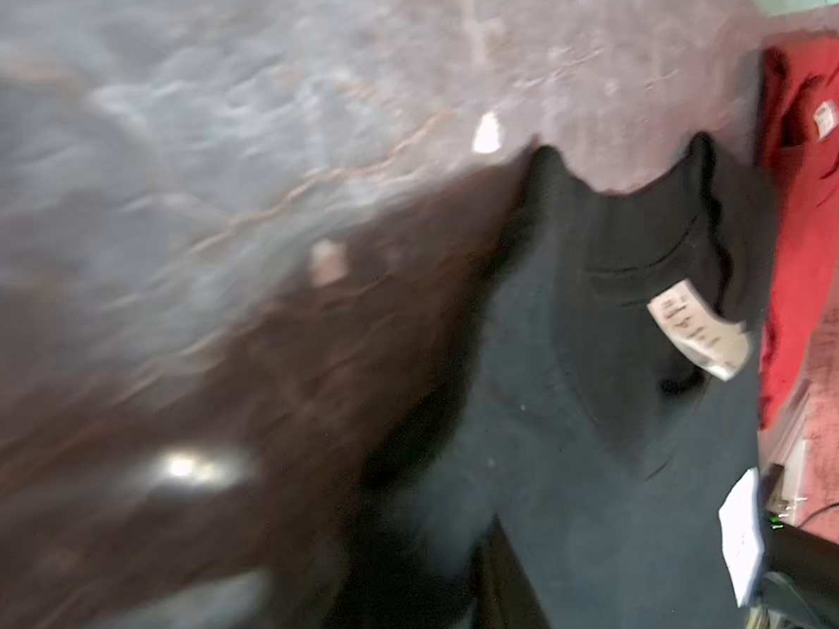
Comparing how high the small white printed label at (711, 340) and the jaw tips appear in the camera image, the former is higher.
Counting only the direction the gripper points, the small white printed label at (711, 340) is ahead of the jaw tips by 9 centimetres.
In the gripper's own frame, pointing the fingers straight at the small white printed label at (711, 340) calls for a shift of 11 centimetres to the right and 2 centimetres down.
